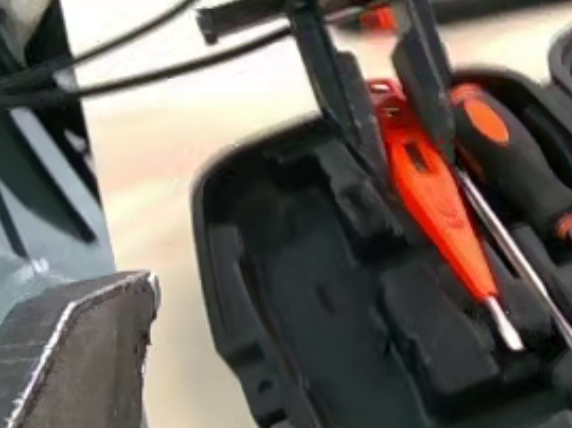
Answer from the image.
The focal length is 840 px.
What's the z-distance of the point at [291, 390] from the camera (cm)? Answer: 23.7 cm or so.
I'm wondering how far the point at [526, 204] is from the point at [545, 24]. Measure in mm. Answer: My estimate is 162 mm.
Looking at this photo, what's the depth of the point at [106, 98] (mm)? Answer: The depth is 444 mm.
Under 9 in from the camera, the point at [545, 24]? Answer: No
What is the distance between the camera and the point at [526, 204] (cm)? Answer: It's 27.9 cm away.
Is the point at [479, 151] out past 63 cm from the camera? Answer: No
